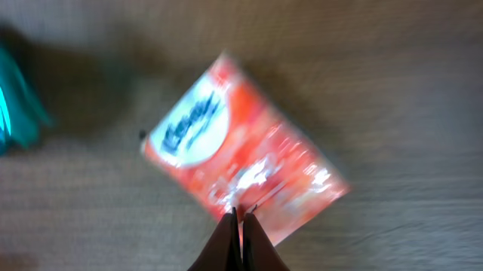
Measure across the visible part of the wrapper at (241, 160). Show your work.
Real size ≈ 7.4 cm
Edges: (180, 100), (304, 223)
Apparent size = √((304 − 180)² + (223 − 100)²) = 175 px
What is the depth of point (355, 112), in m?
0.12
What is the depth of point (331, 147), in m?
0.12
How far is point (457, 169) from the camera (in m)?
0.12
